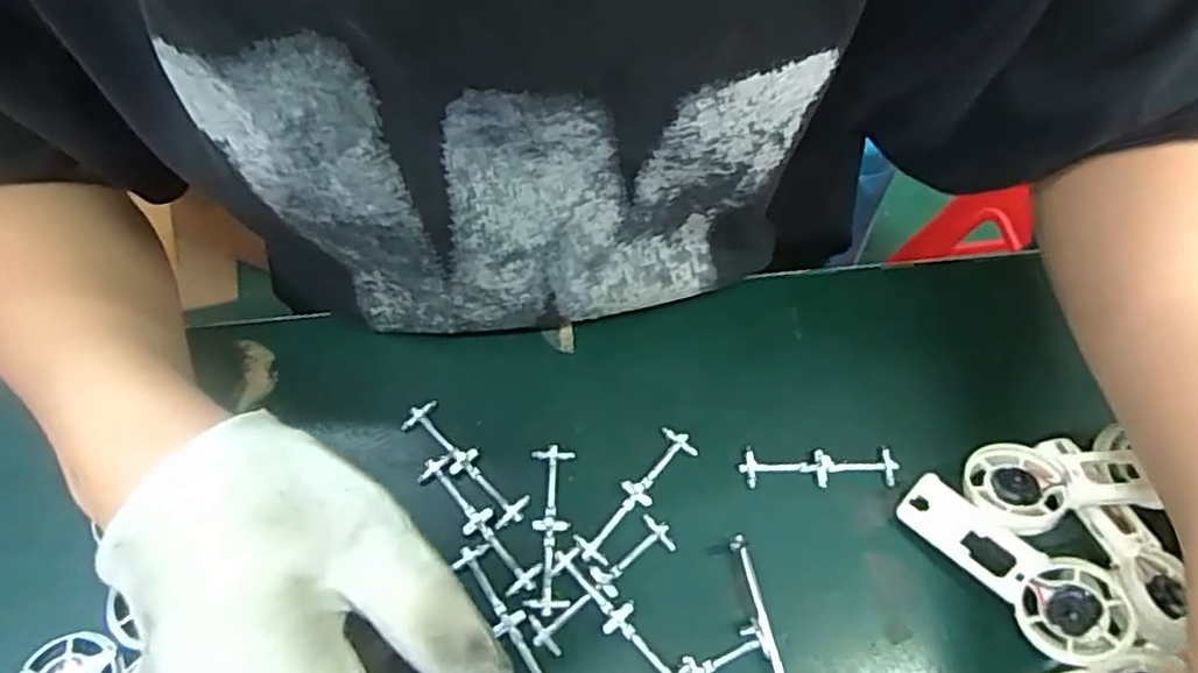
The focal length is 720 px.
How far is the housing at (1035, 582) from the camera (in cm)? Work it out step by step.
Edge pixels: (926, 473), (1117, 652)
Physical size ≈ 10.9 cm
Size in pixels = √((1117 − 926)² + (652 − 473)²) = 262 px
Distance = focal length × physical size / size in pixels = 720 × 10.9 / 262 = 30.0 cm
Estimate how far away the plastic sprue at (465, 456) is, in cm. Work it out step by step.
Edge pixels: (411, 407), (520, 520)
Physical size ≈ 7.1 cm
Size in pixels = √((520 − 411)² + (520 − 407)²) = 157 px
Distance = focal length × physical size / size in pixels = 720 × 7.1 / 157 = 32.6 cm
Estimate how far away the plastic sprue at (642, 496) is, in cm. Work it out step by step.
Edge pixels: (687, 434), (579, 549)
Physical size ≈ 7.0 cm
Size in pixels = √((687 − 579)² + (549 − 434)²) = 158 px
Distance = focal length × physical size / size in pixels = 720 × 7.0 / 158 = 31.9 cm
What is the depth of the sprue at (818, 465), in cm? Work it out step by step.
Edge pixels: (737, 467), (899, 469)
Physical size ≈ 7.4 cm
Size in pixels = √((899 − 737)² + (469 − 467)²) = 162 px
Distance = focal length × physical size / size in pixels = 720 × 7.4 / 162 = 32.9 cm
